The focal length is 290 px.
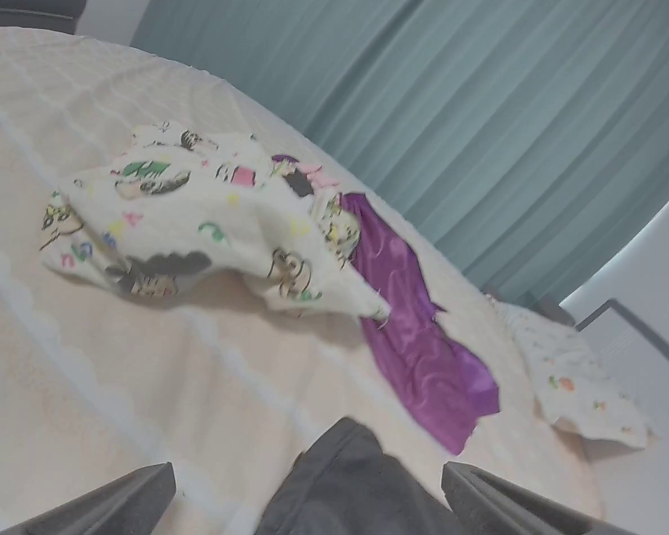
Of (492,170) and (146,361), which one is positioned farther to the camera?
(492,170)

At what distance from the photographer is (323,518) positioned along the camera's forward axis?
112 millimetres

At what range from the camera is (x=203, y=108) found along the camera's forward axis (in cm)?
60.1

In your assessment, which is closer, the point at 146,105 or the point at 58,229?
the point at 58,229

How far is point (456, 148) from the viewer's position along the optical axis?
1385 mm

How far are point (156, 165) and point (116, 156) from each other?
0.331 ft

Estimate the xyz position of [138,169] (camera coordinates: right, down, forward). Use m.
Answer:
(-0.154, -0.086, 0.206)

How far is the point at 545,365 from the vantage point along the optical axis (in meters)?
0.70

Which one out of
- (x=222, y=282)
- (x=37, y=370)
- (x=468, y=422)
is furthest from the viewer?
(x=468, y=422)

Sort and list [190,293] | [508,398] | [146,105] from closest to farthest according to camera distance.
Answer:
[190,293], [146,105], [508,398]

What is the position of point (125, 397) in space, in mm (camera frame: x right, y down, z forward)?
(-103, 61, 113)

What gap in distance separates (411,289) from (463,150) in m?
1.30

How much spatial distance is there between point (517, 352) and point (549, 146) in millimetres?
1077

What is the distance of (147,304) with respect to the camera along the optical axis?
0.16 metres

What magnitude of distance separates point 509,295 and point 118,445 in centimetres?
180.4

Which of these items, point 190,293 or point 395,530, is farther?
point 190,293

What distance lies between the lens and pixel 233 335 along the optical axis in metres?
0.19

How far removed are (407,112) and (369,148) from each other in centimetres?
26.2

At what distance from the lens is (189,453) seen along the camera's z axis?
0.11 meters

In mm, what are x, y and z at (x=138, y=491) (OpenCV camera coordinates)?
(-56, 62, 56)

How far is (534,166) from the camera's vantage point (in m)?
1.30

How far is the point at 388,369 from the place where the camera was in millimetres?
275

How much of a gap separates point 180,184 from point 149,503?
0.17 meters
